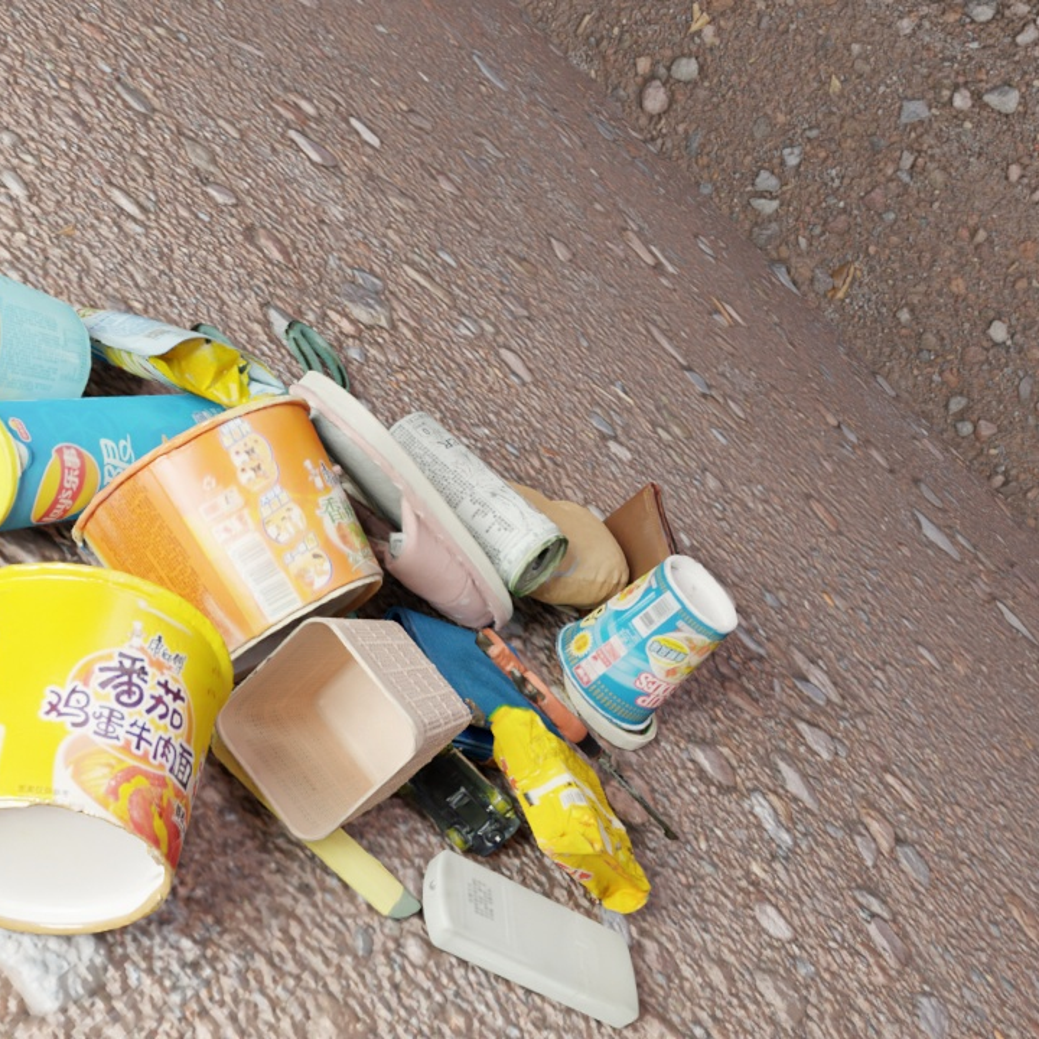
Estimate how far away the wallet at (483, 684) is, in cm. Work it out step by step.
Opposite edges: (388, 610), (560, 736)
Actual span across the line of sight ≈ 14.2 cm
Span in the image = sqrt((560 - 388)^2 + (736 - 610)^2) = 213 px
Focal length ≈ 1320 px
Distance from the camera = focal length * actual span / span in the image = 1320 * 14.2 / 213 = 88.0 cm
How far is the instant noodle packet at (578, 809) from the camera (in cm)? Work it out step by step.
Opposite edges: (511, 706), (623, 914)
Actual span across the line of sight ≈ 14.6 cm
Span in the image = sqrt((623 - 511)^2 + (914 - 706)^2) = 236 px
Distance from the camera = focal length * actual span / span in the image = 1320 * 14.6 / 236 = 81.7 cm
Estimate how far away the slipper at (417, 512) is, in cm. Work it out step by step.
Opposite edges: (306, 372), (499, 626)
Actual span across the line of sight ≈ 20.9 cm
Span in the image = sqrt((499 - 306)^2 + (626 - 372)^2) = 319 px
Distance from the camera = focal length * actual span / span in the image = 1320 * 20.9 / 319 = 86.5 cm
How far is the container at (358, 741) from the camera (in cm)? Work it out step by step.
Opposite edges: (250, 787), (412, 638)
Actual span across the line of sight ≈ 12.1 cm
Span in the image = sqrt((412 - 250)^2 + (787 - 638)^2) = 220 px
Distance from the camera = focal length * actual span / span in the image = 1320 * 12.1 / 220 = 72.6 cm
